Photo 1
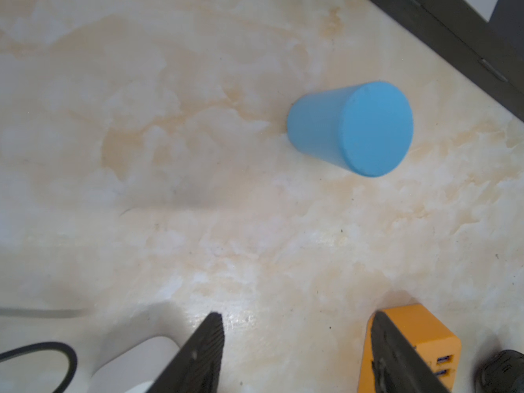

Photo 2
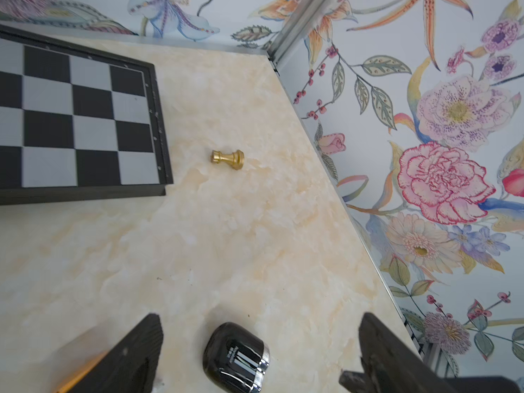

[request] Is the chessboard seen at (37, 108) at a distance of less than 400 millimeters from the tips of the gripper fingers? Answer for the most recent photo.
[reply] Yep
